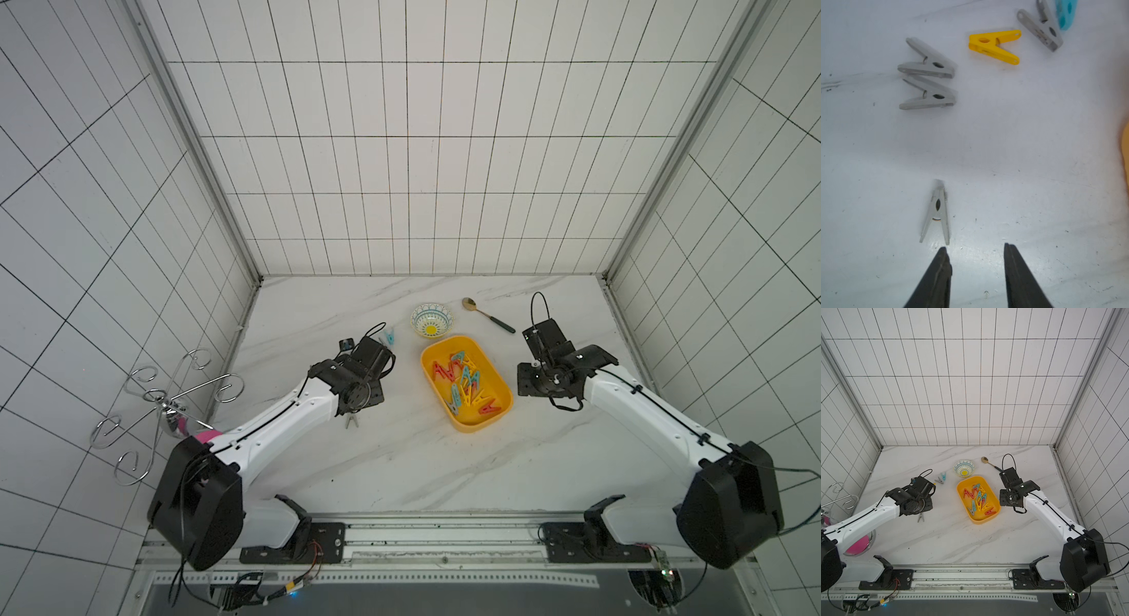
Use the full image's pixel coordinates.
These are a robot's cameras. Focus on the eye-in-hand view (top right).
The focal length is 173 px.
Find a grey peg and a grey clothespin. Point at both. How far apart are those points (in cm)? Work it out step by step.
Grey peg: at (1041, 26), depth ~ 18.3 cm
Grey clothespin: at (938, 211), depth ~ 18.4 cm
Offset across the image ~ 21.3 cm
Depth offset = 18.4 - 18.3 = 0.1 cm
Total distance = sqrt(offset across the image**2 + depth offset**2) = sqrt(21.3**2 + 0.1**2) = 21.3 cm
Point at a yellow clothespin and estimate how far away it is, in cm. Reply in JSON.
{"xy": [995, 46], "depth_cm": 17.7}
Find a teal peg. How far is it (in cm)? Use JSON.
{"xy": [1065, 13], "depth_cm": 18.4}
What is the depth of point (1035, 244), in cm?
19.4
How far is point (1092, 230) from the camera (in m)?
0.199
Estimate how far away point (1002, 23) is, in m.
0.188
